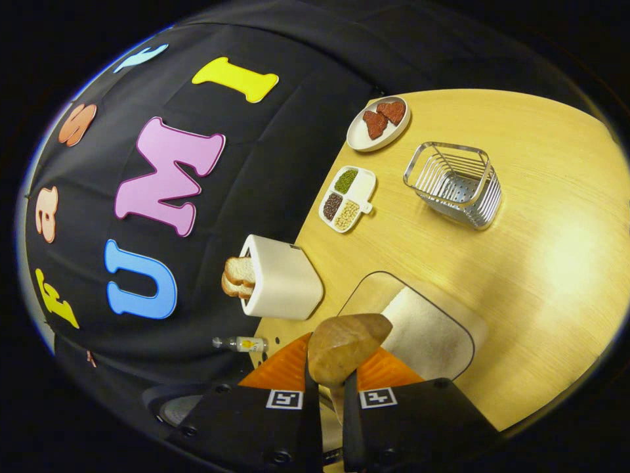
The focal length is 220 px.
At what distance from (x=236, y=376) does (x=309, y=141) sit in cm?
121.2

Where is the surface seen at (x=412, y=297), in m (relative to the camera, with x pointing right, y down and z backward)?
(0.136, 0.098, -0.261)

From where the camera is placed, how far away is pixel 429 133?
32.5 cm

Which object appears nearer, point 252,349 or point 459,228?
point 459,228

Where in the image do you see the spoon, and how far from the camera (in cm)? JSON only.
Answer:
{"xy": [345, 355], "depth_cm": 8.3}

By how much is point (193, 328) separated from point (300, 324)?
447 mm

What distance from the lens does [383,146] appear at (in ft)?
1.39

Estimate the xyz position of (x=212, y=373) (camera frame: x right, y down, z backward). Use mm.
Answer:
(-502, 727, -700)

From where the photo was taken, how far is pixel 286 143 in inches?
24.93

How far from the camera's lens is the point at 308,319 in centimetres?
47.6

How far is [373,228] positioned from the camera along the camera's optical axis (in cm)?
39.0

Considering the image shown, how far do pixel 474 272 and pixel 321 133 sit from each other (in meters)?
0.69

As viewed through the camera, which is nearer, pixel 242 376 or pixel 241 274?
pixel 241 274

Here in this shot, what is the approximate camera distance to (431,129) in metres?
0.32

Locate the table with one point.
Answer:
(550, 263)

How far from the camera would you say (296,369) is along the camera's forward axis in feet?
0.28

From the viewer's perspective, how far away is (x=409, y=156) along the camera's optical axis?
0.36 metres

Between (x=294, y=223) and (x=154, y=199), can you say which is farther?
(x=294, y=223)

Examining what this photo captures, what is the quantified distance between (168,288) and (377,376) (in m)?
0.70
